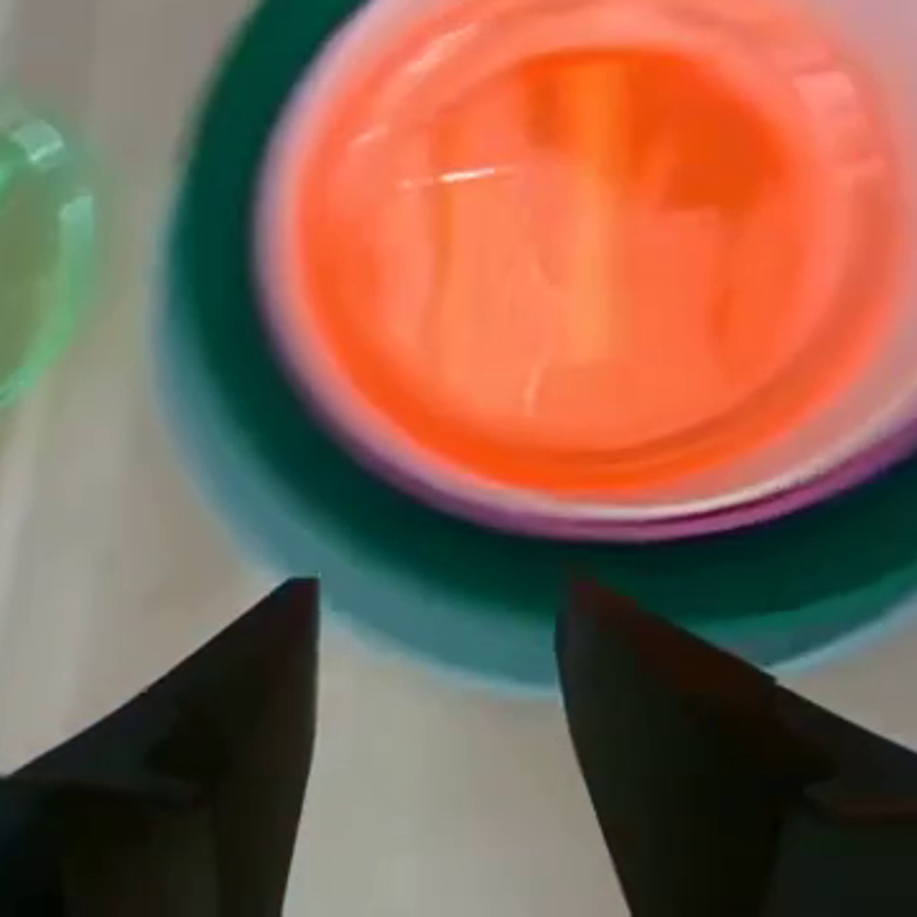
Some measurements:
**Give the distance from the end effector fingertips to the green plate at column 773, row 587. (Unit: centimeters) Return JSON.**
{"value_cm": 10.0}

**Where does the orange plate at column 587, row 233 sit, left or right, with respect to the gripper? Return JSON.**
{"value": "right"}

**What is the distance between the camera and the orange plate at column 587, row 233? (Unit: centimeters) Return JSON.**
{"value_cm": 22.2}

